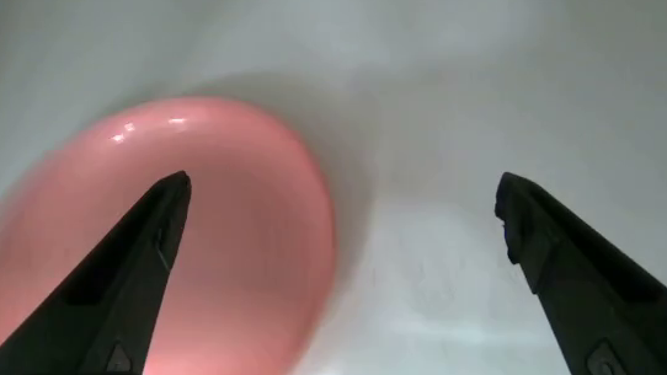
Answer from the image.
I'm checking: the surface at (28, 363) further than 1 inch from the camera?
yes

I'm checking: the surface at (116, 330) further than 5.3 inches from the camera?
no

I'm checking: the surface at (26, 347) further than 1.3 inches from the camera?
yes

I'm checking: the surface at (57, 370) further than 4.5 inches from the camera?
no

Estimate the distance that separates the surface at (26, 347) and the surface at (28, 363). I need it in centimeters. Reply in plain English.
The Euclidean distance from the surface at (26, 347) to the surface at (28, 363) measures 0.4 centimeters.

